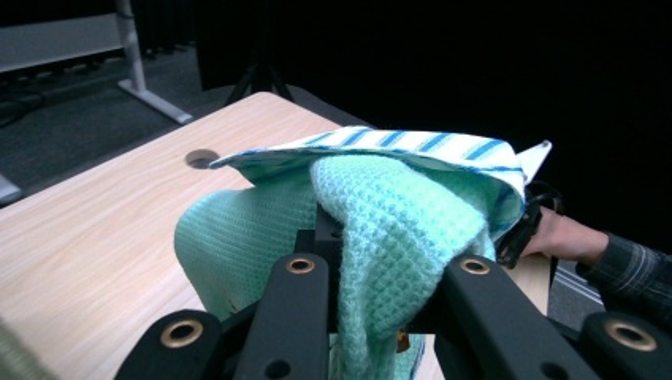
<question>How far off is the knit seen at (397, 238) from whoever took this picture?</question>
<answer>7.8 cm.</answer>
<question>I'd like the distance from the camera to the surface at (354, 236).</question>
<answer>7.8 cm.</answer>
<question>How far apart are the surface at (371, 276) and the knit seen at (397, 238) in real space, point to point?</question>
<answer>1.0 cm.</answer>
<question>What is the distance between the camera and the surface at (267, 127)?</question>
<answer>61.8 cm.</answer>
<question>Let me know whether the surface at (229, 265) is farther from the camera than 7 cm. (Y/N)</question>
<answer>Y.</answer>
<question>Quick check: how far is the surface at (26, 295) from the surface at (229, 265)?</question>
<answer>32.7 cm.</answer>
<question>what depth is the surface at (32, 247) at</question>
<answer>36.6 cm.</answer>
